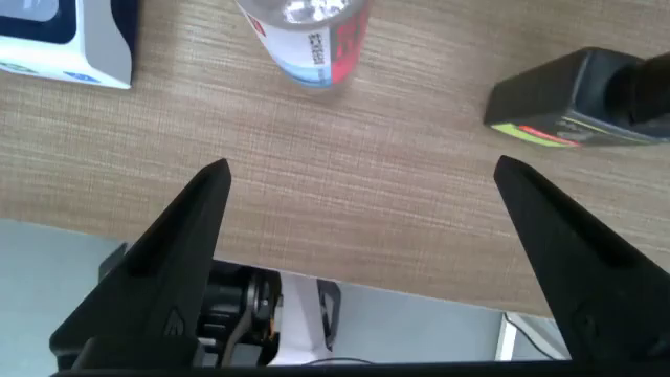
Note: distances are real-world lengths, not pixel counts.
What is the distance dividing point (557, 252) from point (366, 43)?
0.671 feet

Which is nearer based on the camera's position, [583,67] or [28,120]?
[583,67]

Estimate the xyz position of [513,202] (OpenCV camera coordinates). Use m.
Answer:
(0.061, 0.005, 0.117)

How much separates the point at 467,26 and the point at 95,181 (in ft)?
0.99

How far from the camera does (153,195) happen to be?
0.26m

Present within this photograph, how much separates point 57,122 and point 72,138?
1.7cm

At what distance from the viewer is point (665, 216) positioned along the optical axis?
26.7 centimetres

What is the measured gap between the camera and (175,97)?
9.95 inches

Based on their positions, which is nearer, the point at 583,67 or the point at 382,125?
the point at 583,67

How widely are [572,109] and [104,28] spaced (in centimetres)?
27.7

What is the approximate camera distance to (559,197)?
98mm

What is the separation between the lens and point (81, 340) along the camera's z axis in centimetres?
6.4

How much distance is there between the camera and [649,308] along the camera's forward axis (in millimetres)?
68

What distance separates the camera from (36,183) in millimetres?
256

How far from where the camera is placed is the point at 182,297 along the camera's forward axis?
0.08m

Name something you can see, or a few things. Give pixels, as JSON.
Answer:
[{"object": "bottle", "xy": [309, 38]}]

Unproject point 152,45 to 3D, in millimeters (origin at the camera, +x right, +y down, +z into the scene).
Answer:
(-135, -106, 250)

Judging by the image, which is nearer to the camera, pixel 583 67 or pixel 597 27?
pixel 583 67
